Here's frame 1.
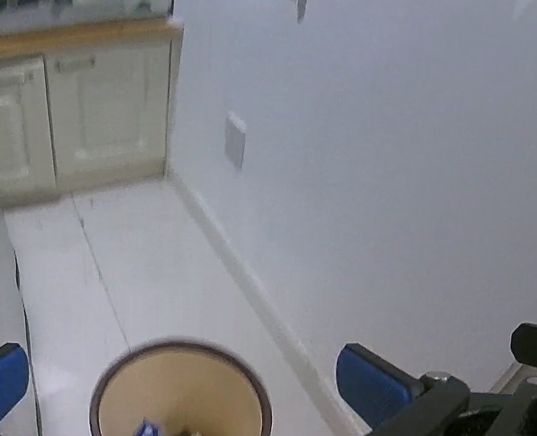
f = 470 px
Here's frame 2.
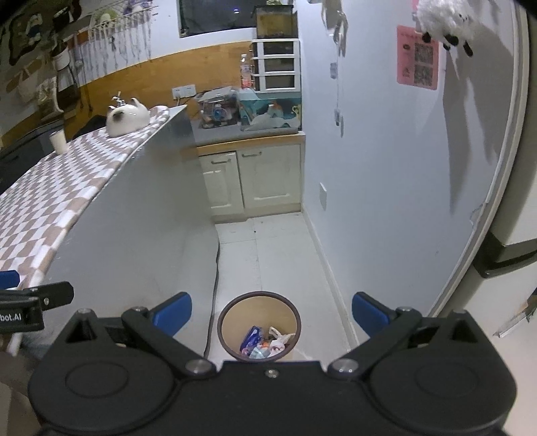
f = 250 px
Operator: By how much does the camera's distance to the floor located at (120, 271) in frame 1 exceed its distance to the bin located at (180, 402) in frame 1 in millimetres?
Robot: roughly 369 mm
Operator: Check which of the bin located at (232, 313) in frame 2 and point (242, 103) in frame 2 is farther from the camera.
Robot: point (242, 103) in frame 2
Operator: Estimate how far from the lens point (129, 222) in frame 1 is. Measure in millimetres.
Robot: roughly 1262 mm
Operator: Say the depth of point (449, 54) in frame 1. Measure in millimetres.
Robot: roughly 520 mm
